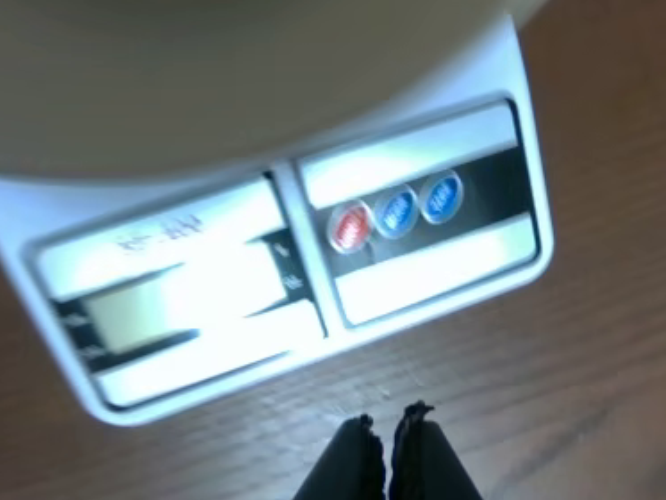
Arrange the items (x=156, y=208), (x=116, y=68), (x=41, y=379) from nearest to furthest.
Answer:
(x=116, y=68)
(x=156, y=208)
(x=41, y=379)

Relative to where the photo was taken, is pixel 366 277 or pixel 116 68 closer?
pixel 116 68

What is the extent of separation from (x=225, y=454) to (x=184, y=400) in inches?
1.22

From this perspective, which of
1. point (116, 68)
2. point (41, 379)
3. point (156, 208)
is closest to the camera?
point (116, 68)

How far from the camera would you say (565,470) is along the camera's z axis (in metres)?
0.214

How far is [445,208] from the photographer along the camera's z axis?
17.1 centimetres

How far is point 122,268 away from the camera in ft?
0.532

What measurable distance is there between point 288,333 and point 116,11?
0.311 feet

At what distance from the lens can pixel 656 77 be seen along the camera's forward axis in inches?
7.44

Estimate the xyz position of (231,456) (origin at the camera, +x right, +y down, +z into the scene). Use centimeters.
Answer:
(-3.3, 6.8, 19.6)

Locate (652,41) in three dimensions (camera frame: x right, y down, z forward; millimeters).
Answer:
(109, -71, 187)

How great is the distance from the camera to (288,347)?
17.7cm

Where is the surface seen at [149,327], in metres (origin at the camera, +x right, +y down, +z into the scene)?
(-0.051, 0.022, 0.168)

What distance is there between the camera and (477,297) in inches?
7.16

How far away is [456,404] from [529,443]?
0.035 m

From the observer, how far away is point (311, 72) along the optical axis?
0.294 feet

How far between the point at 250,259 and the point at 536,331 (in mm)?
105

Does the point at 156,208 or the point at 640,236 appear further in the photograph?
the point at 640,236

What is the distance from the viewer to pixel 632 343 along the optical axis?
207mm

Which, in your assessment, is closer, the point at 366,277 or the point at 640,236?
the point at 366,277

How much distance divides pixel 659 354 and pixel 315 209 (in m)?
0.146

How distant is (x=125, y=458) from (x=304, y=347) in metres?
0.070

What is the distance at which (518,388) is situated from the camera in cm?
20.5
